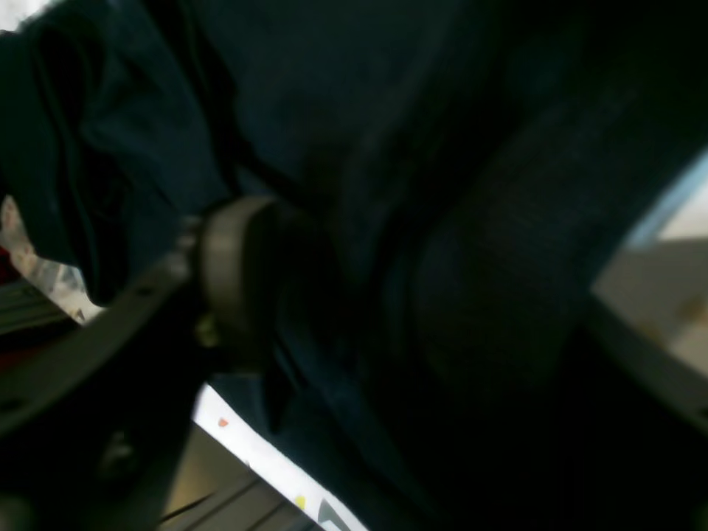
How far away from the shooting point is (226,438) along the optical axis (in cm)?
21.4

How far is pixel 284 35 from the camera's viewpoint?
122 mm

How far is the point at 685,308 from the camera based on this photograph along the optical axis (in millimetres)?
76

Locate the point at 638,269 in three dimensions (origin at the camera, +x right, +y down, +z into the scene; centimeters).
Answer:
(5.3, 0.1, 7.4)

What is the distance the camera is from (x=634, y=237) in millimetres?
71

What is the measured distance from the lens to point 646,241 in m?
0.07

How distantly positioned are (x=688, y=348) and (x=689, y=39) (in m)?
0.06

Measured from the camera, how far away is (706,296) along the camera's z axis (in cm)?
7.4

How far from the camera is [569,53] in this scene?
7.9 centimetres

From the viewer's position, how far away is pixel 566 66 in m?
0.08

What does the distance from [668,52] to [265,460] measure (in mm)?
204

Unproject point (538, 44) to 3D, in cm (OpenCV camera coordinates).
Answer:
(3.8, -4.5, 8.1)

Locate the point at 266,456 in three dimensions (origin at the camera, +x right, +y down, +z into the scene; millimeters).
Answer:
(-41, 90, 191)

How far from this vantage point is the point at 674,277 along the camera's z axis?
77 mm
